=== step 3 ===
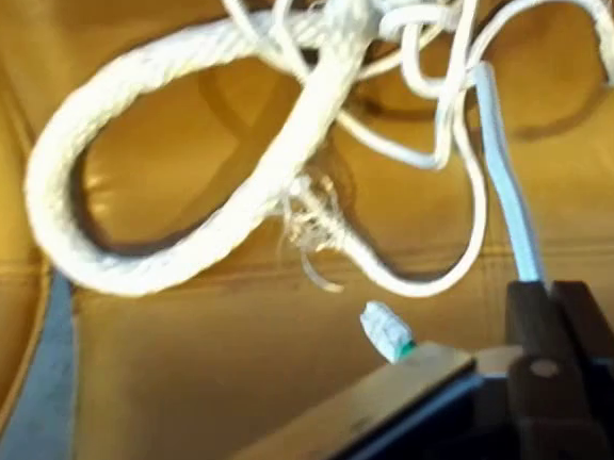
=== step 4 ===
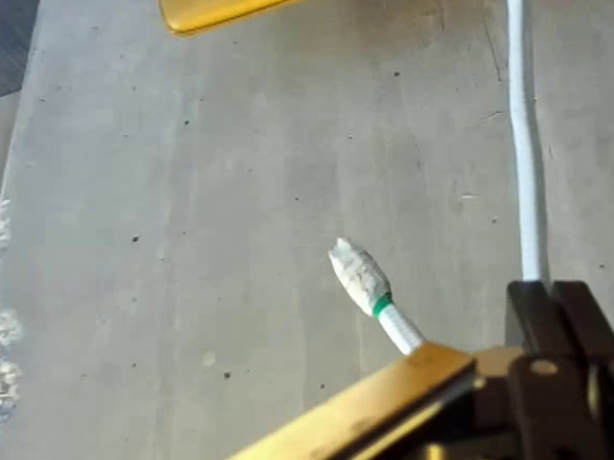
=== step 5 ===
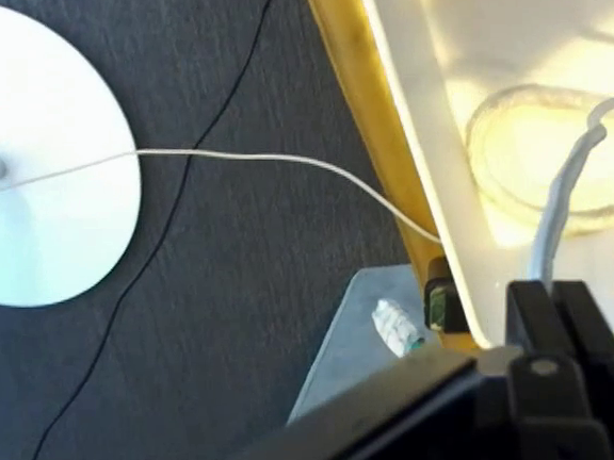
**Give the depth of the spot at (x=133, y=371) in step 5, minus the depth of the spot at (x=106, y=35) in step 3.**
1.245 m

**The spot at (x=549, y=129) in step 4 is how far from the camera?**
Approximately 0.682 m

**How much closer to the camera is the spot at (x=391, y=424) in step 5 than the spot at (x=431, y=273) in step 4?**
0.543 m

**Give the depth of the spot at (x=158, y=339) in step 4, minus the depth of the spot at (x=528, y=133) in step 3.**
0.365 m

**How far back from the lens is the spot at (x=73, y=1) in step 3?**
Approximately 0.357 m

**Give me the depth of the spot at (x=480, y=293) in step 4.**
Approximately 0.620 m

